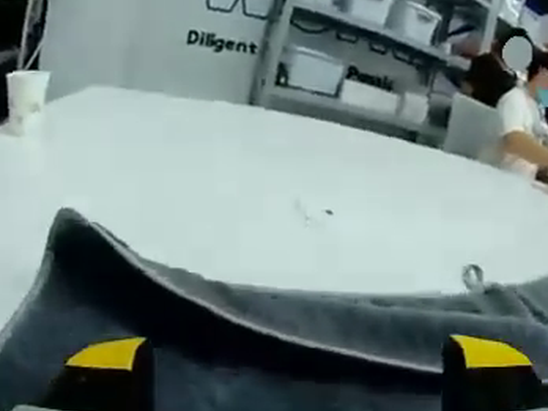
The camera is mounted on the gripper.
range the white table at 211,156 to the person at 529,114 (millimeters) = 1496
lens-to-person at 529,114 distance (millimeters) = 1169
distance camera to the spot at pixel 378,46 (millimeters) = 2485
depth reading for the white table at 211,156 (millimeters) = 448
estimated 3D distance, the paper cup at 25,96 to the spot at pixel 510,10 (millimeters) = 3151
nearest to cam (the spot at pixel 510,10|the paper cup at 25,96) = paper cup at 25,96
